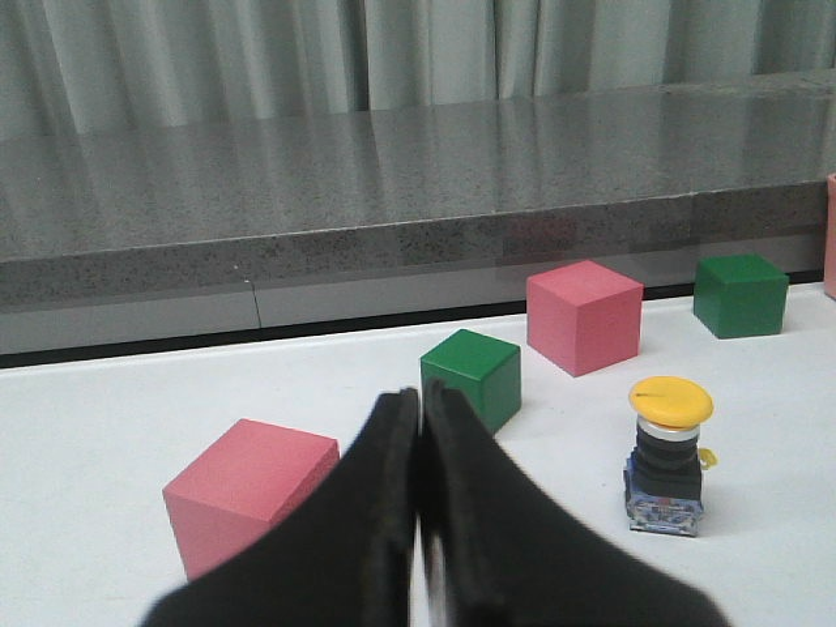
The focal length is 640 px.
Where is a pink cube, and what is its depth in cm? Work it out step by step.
Pixel: (584, 306)
Endpoints: (528, 318), (639, 318)
Span in pixels = 639 - 528 = 111 px
Actual span ≈ 8.1 cm
Depth = focal length · actual span / span in pixels = 640 · 8.1 / 111 = 46.7 cm
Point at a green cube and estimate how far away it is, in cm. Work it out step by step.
Pixel: (477, 365)
Endpoints: (439, 343), (520, 401)
Span in pixels = √((520 - 439)² + (401 - 343)²) = 100 px
Actual span ≈ 6.7 cm
Depth = focal length · actual span / span in pixels = 640 · 6.7 / 100 = 42.9 cm
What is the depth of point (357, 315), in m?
0.567
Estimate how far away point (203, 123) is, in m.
1.127
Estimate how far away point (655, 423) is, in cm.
31.1
